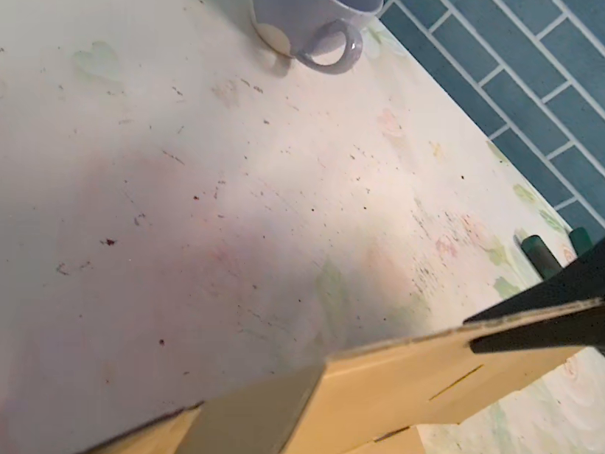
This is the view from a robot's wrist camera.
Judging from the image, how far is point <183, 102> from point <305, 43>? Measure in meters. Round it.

0.13 m

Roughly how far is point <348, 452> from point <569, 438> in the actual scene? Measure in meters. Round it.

0.25 m

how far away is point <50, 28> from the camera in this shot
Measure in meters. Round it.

0.31 m

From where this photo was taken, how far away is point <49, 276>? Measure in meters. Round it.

0.24 m

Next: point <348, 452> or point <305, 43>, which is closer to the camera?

Point <348, 452>

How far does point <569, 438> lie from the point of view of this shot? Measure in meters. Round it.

0.46 m

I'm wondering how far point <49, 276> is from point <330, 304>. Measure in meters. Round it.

0.19 m

